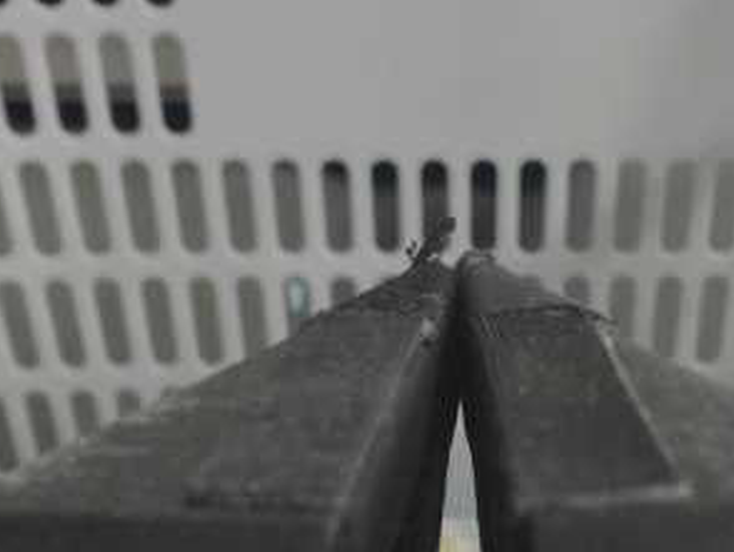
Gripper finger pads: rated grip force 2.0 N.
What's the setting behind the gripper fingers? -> A pale plastic surface with rows of slotted holes, like the inside of a crate or basket.
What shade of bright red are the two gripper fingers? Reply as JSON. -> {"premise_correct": false, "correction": "The gripper fingers are dark grey or black, not bright red."}
I'd like to know the distance between the spot @ column 720, row 138 and pixel column 690, row 118. -> 13 millimetres
Camera distance of pixel column 91, row 183? -> 519 millimetres
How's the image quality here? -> Blurry, low-res and a bit dim
In this picture, how far from the camera is the spot @ column 720, row 138? -> 495 millimetres
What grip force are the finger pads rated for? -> 2.0 N
How long would a straight line from pixel column 116, row 345 to pixel column 173, row 323 be? -> 26 millimetres
